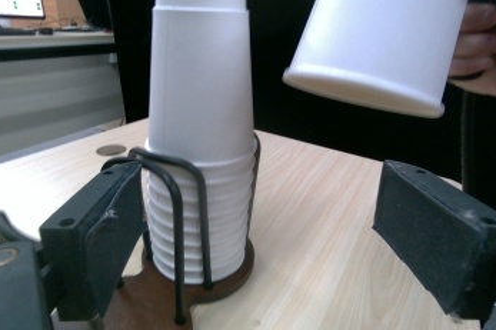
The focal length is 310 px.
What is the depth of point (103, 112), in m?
1.783
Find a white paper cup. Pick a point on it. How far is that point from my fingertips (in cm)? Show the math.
Where the fingertips would meet: at (256, 179), depth: about 11.4 cm
White paper cup: at (373, 53), depth: about 13.5 cm
Ahead = object depth - fingertip depth = 13.5 - 11.4 = 2.1 cm
Right of the fingertips: about 5.3 cm
Down from the fingertips: about -5.4 cm
Distance = sqrt(ahead^2 + right^2 + down^2) = sqrt(2.1^2 + 5.3^2 + (-5.4)^2) = 7.9 cm
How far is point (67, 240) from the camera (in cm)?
6.1
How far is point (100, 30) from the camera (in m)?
1.863
